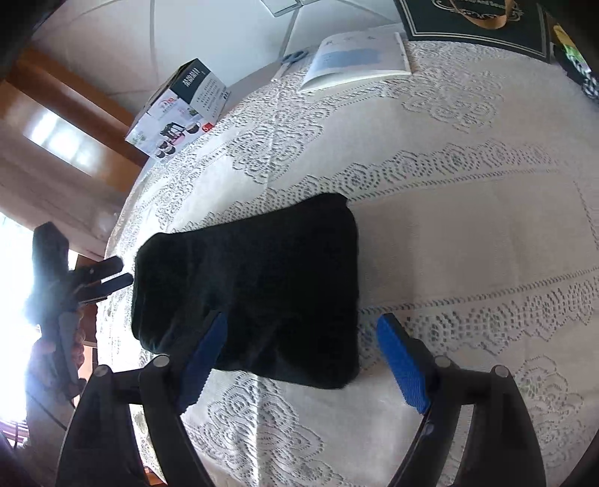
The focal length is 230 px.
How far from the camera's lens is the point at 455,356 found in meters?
0.110

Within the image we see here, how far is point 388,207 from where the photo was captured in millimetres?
167

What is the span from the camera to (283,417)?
0.503 ft

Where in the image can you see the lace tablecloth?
(467, 244)

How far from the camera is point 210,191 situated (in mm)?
307

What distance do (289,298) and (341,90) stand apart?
10.46 inches

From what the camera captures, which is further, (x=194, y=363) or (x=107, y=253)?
(x=107, y=253)

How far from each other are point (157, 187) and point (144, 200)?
6.9 centimetres

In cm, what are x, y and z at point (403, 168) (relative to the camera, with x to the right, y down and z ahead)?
(8.9, -7.2, 17.0)

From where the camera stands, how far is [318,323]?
0.513 ft

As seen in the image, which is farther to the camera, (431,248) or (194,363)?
(431,248)

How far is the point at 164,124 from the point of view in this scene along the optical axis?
36.9cm

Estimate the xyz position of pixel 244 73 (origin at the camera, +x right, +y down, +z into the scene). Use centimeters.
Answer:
(-16.8, -57.1, 54.7)

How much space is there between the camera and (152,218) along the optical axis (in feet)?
1.339

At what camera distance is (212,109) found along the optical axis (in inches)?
15.44

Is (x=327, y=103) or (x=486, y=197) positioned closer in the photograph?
(x=486, y=197)

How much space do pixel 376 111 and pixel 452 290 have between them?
0.639 feet

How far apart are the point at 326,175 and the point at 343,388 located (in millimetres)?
182
